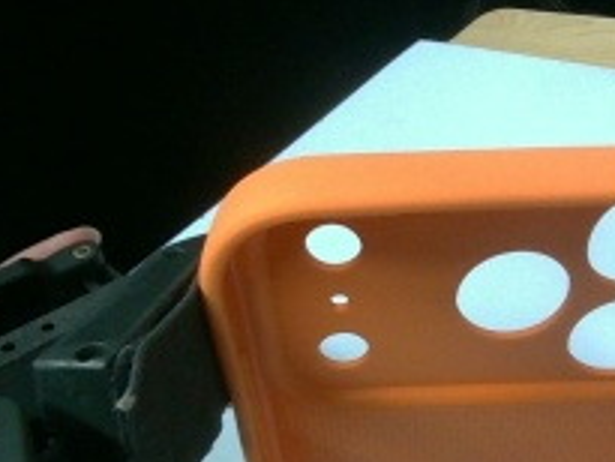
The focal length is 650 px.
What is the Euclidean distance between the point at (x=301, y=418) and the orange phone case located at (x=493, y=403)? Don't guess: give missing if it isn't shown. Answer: roughly 2.8 centimeters
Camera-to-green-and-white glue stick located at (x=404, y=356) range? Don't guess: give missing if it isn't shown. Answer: missing
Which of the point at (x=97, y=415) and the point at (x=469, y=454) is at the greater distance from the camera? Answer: the point at (x=469, y=454)
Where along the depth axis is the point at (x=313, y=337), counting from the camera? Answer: roughly 9.0 centimeters
